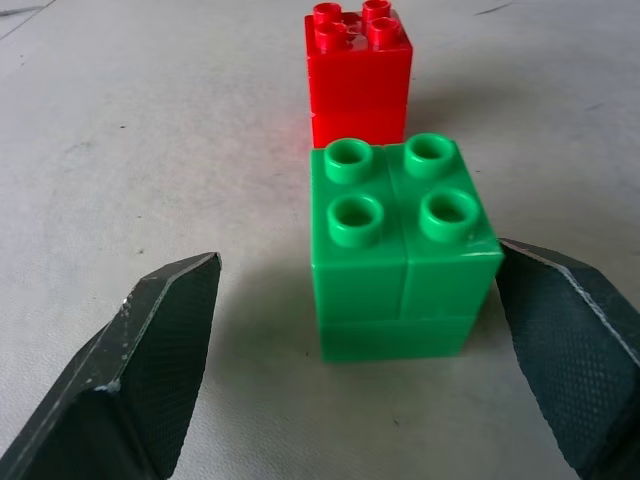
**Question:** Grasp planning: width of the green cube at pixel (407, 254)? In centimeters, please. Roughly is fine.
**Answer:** About 3 cm

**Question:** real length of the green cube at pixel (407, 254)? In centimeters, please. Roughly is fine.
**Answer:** About 5 cm

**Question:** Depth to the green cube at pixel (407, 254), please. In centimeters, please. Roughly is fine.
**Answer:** About 7 cm

